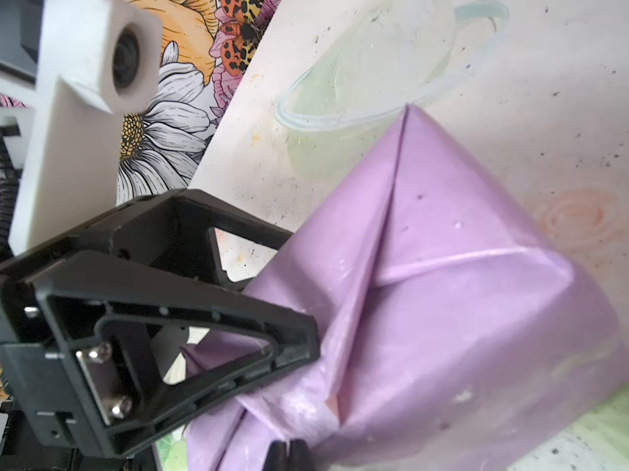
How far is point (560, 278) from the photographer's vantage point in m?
0.073

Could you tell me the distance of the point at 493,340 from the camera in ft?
0.258

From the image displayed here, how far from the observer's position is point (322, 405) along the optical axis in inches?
3.68

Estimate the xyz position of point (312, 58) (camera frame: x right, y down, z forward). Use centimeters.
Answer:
(-0.5, -20.9, 45.5)

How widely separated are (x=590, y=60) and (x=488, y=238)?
0.211m

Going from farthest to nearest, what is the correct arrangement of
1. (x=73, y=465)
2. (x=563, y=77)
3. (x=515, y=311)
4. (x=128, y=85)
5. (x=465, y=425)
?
1. (x=73, y=465)
2. (x=563, y=77)
3. (x=128, y=85)
4. (x=465, y=425)
5. (x=515, y=311)

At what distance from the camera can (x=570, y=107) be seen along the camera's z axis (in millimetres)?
220

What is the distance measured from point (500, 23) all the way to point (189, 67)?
1.650 ft

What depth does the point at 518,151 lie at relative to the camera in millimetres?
230

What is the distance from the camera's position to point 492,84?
26.1 cm

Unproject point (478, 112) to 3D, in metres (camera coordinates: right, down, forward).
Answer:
(0.115, -0.080, 0.260)

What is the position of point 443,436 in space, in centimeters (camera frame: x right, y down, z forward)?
(3.8, 5.6, 9.9)

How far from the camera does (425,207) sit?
0.096m

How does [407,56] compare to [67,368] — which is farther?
[407,56]

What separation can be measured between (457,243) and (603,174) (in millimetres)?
163

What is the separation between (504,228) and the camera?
0.080 metres

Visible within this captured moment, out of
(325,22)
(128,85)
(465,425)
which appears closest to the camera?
(465,425)

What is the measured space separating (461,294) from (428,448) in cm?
5.0

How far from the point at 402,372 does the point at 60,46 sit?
0.130m

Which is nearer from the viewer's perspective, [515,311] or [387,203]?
[515,311]

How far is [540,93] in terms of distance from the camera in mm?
236

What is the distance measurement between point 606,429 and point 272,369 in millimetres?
154
